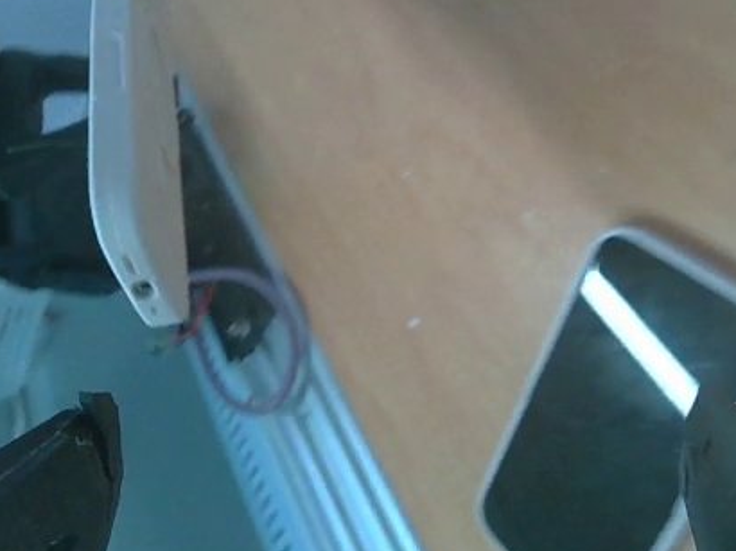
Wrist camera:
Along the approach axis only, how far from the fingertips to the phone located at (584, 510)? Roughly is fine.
12 cm
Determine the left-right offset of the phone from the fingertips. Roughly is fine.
7 cm to the right
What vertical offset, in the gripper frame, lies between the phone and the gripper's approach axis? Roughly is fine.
15 cm down
